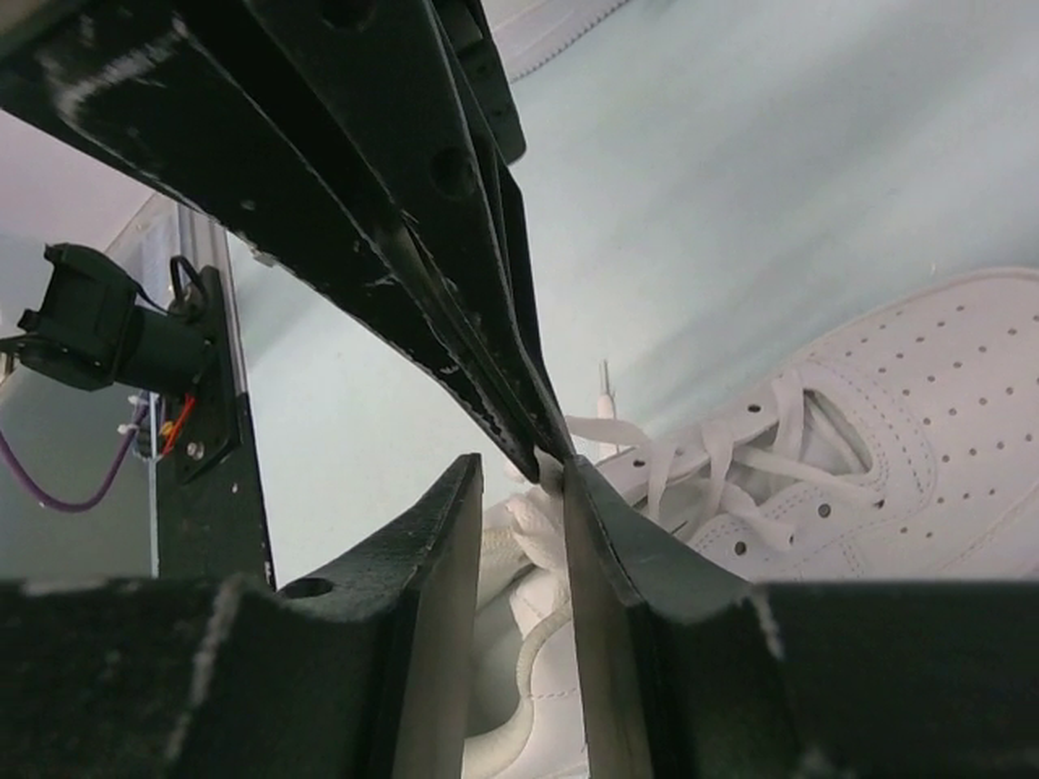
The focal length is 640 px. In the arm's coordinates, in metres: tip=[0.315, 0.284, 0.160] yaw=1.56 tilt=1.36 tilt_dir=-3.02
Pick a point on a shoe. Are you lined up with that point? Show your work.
Shoe: pixel (879, 458)
Going straight down, the gripper lands at: (525, 467)
Gap right in the picture ≈ 0.070 m
Gap up in the picture ≈ 0.009 m
Picture right, in the arm's axes = (cos(yaw), sin(yaw)) = (cos(1.56), sin(1.56)) = (0.011, 1.000)
Picture up, in the arm's axes = (-sin(yaw), cos(yaw)) = (-1.000, 0.011)
Move = gap right * picture right + gap up * picture up = 0.070 * (0.011, 1.000) + 0.009 * (-1.000, 0.011) = (-0.008, 0.070) m
New position = tip + move = (0.315, 0.284) + (-0.008, 0.070) = (0.307, 0.354) m
Length of the move = sqrt((-0.008)^2 + 0.070^2) = 0.070 m
Lined up (within 0.02 m)? 0.070 >= 0.02, so no
